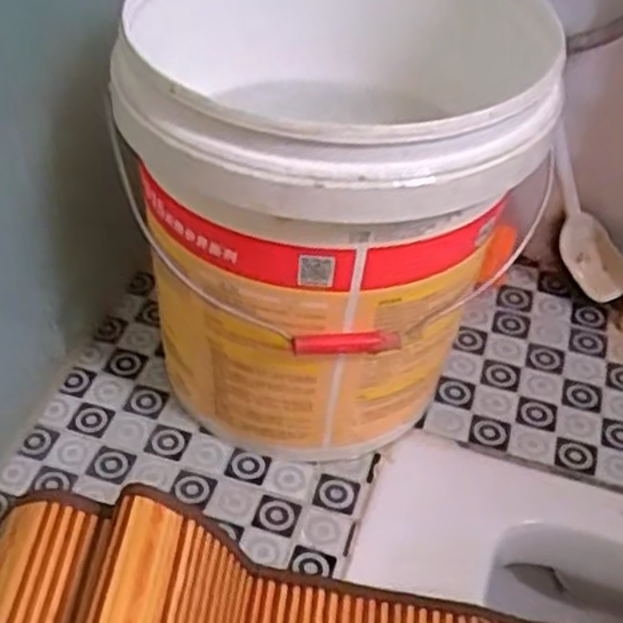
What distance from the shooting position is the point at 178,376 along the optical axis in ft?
2.389

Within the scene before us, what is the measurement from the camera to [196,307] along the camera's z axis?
0.635 meters

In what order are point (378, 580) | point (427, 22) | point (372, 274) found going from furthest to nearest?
point (427, 22), point (378, 580), point (372, 274)

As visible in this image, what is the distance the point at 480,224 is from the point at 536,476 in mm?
254

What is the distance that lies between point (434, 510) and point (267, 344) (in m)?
0.209

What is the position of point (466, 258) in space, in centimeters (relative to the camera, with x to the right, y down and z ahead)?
(10.5, -3.5, 60.4)

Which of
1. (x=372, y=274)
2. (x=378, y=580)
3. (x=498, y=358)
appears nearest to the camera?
(x=372, y=274)

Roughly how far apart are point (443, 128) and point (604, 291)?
41.4 cm

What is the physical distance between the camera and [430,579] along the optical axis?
647 mm

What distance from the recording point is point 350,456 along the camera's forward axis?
722 millimetres

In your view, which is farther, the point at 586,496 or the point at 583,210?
the point at 583,210

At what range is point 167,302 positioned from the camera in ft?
2.203

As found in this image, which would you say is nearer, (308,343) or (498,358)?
(308,343)

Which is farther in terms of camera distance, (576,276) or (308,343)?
(576,276)

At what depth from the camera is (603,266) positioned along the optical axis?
848 millimetres

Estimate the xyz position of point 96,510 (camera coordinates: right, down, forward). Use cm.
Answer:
(-15.6, 14.5, 59.7)

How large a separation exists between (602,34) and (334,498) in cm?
43.8

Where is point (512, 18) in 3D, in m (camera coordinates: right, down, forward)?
(0.148, -0.217, 0.682)

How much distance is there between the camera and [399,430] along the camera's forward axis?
0.742 metres

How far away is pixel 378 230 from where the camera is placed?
539 millimetres

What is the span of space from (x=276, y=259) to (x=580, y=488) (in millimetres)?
351

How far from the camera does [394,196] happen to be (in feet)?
1.687

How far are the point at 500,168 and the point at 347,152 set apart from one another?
0.101 m
